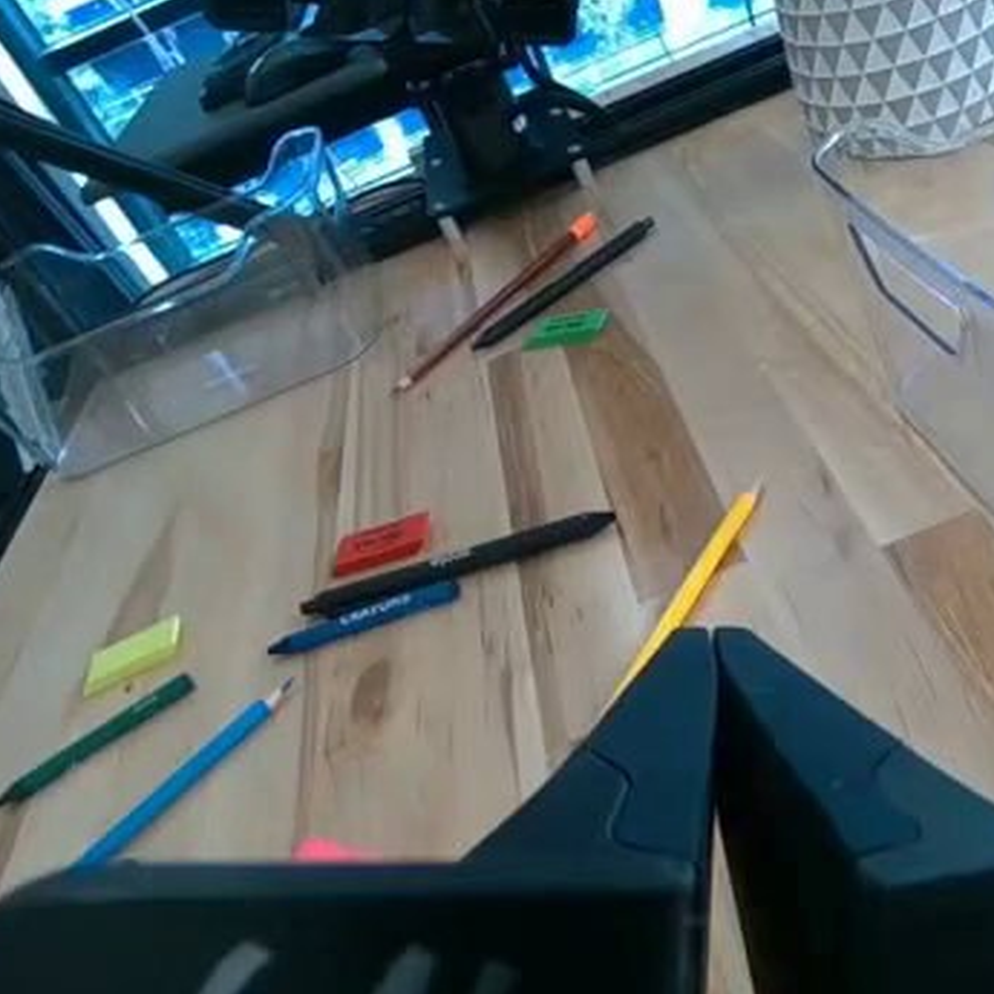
Does moving the blue pen at pixel <430, 594> leftward, as the camera sees it, eat into the gap between it and the yellow pencil at pixel <724, 534>?
A: yes
B: no
B: no
Which direction, left or right, would the blue pen at pixel <430, 594> need to go to end up on the other side of the yellow pencil at pixel <724, 534> as seen by the camera?
A: right
B: left
A: right
